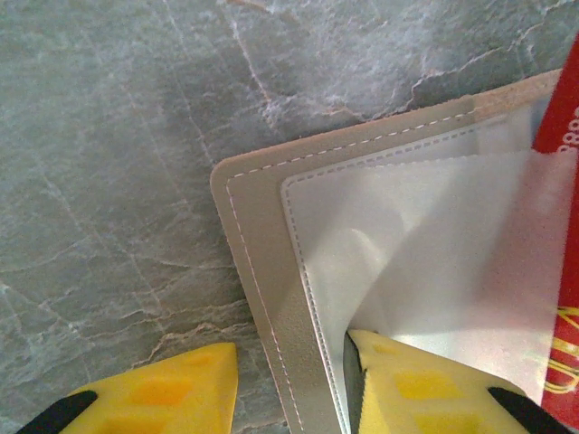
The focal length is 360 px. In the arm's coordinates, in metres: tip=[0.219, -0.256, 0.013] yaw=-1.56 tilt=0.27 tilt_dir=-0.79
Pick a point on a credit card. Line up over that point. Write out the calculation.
Credit card: at (563, 108)
Spot straight below the gripper: (288, 347)
Gap right in the picture: about 0.071 m
Gap up in the picture: about 0.059 m
Picture right, in the arm's axes = (cos(yaw), sin(yaw)) = (cos(-1.56), sin(-1.56)) = (0.011, -1.000)
Picture up, in the arm's axes = (-sin(yaw), cos(yaw)) = (1.000, 0.011)
Move = gap right * picture right + gap up * picture up = 0.071 * (0.011, -1.000) + 0.059 * (1.000, 0.011) = (0.060, -0.070) m
Goal = tip + move = (0.219, -0.256) + (0.060, -0.070) = (0.279, -0.326) m
Length of the move = sqrt(0.060^2 + (-0.070)^2) = 0.092 m
Lined up to begin with (within 0.02 m)? 0.092 >= 0.02, so no
